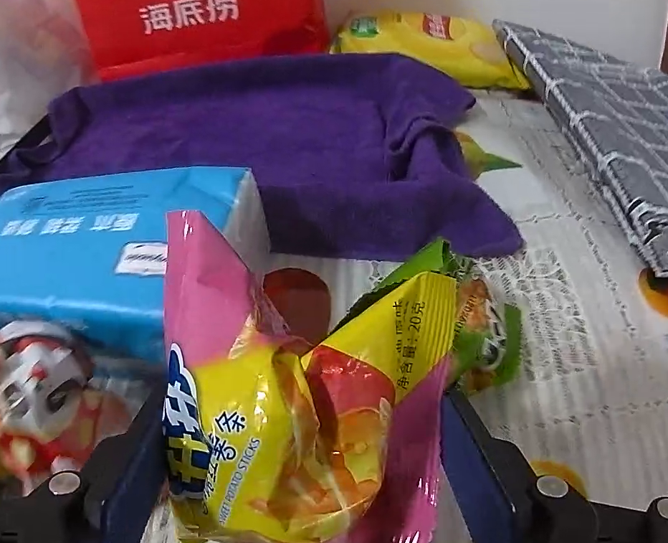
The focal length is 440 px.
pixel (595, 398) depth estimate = 6 inches
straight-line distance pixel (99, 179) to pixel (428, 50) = 12 inches
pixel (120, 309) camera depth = 5 inches
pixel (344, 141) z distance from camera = 12 inches
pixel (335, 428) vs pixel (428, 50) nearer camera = pixel (335, 428)
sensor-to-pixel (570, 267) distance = 8 inches
